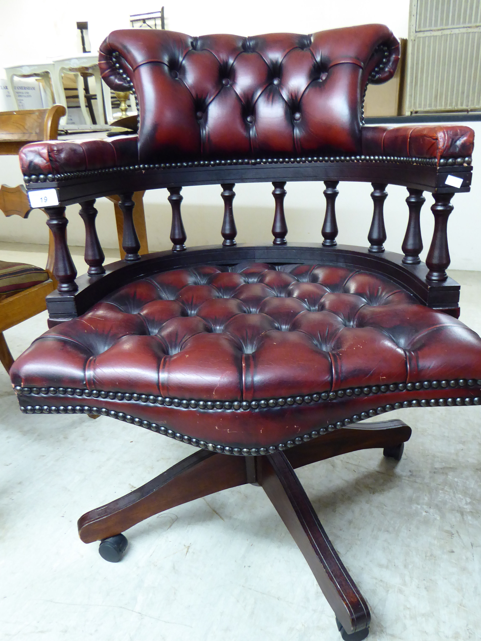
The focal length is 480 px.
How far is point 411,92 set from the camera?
2311 mm

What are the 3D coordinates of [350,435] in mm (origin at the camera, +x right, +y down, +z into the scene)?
(243, 254, 1049)

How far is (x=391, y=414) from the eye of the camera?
1417 mm

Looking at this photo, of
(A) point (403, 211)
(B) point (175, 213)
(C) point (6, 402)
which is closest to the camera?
(B) point (175, 213)

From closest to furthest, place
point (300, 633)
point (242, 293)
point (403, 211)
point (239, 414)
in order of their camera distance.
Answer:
point (239, 414) < point (300, 633) < point (242, 293) < point (403, 211)

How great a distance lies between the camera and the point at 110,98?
284cm

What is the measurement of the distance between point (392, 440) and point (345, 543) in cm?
29

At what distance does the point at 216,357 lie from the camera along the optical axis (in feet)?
2.06

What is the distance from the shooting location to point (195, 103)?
1078 mm

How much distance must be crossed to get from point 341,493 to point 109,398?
0.63 meters

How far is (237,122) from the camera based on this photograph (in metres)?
1.08

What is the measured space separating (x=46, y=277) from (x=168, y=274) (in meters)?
0.40

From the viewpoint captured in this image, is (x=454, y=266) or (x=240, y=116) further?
(x=454, y=266)

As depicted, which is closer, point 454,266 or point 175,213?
point 175,213

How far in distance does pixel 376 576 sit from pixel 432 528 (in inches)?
7.0

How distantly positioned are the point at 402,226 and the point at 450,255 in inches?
13.0

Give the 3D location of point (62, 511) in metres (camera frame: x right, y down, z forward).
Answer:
(-0.38, 0.41, 1.04)

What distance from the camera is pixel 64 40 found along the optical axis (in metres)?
3.12

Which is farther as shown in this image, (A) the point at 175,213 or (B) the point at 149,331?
(A) the point at 175,213

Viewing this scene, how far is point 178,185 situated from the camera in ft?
3.64

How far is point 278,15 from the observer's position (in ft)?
8.59

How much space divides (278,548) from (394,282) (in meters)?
0.56

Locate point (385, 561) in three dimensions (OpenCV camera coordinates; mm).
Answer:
(270, 447, 872)
